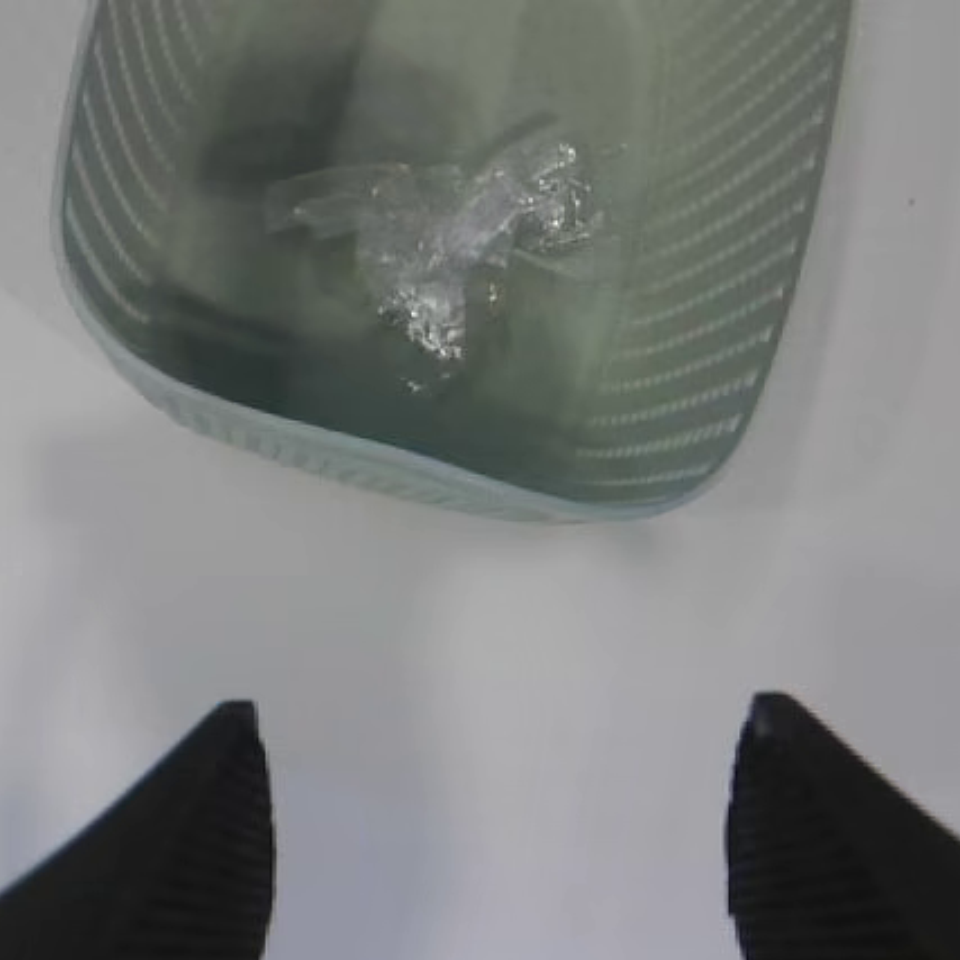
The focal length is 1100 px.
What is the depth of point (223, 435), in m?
0.25
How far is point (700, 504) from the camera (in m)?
0.33
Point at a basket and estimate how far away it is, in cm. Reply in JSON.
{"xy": [684, 430], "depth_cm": 26.6}
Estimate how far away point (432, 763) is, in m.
0.30
